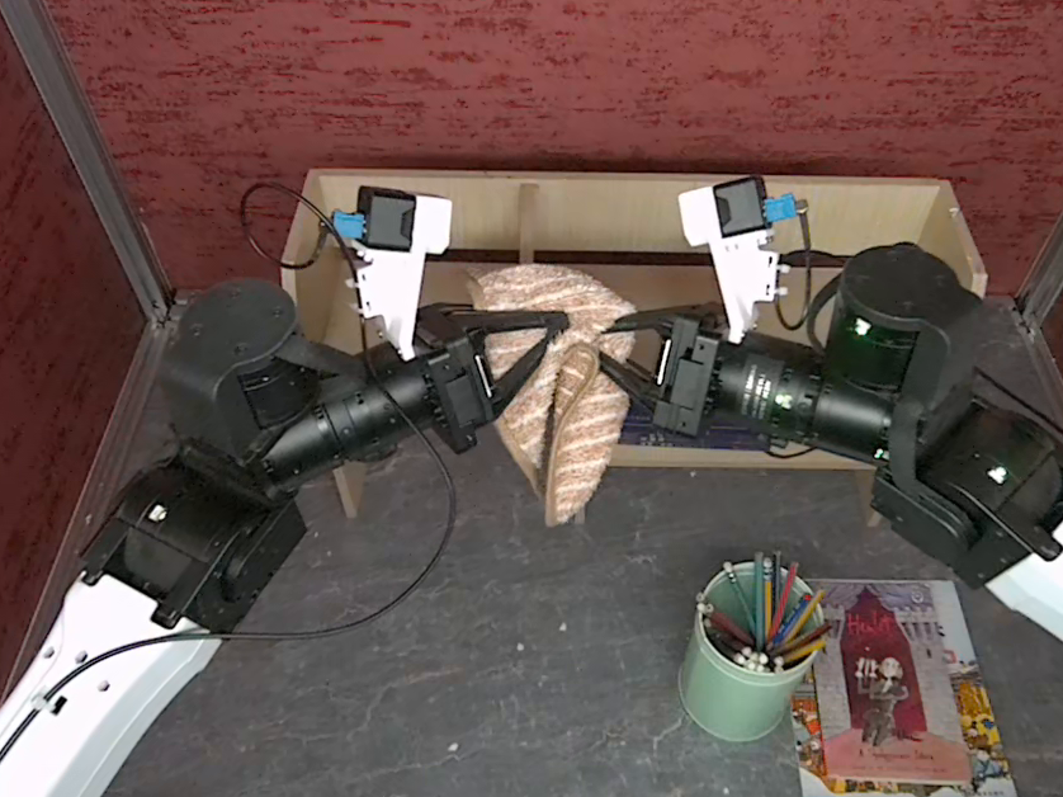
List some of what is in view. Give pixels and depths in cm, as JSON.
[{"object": "bundle of coloured pencils", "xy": [769, 628], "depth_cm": 82.5}, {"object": "mint green pencil cup", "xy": [755, 628], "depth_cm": 82.9}]
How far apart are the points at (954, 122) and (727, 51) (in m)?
0.294
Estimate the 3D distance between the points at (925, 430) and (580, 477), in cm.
20.4
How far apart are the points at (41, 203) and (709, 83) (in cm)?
74.9
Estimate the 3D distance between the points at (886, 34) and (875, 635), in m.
0.626
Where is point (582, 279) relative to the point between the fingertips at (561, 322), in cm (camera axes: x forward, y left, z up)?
-0.7, -1.3, 2.6
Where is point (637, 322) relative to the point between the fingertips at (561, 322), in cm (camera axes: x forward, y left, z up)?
-2.1, -4.6, -0.1
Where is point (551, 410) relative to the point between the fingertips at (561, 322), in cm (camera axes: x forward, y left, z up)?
-1.2, 0.6, -5.4
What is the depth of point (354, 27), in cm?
96.7
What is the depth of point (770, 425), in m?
0.523
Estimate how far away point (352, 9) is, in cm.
95.0
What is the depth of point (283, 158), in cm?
109.8
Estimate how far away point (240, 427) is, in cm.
44.8
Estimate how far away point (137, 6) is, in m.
0.957
